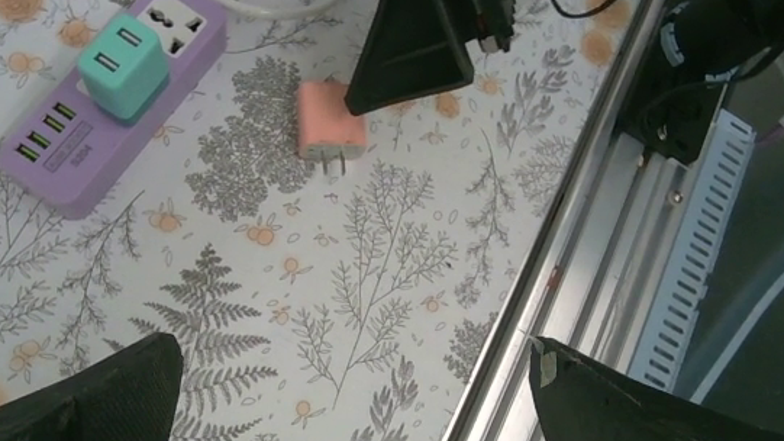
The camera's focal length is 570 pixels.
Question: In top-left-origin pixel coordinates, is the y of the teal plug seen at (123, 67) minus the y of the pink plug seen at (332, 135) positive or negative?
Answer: negative

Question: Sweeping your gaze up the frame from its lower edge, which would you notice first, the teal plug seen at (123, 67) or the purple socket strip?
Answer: the purple socket strip

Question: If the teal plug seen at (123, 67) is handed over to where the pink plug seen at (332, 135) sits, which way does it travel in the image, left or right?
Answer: right

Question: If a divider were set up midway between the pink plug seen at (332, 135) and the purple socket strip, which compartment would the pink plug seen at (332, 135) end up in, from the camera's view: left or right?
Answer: right

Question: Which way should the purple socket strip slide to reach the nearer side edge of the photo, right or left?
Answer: left

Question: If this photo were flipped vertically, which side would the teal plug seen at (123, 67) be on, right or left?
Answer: left

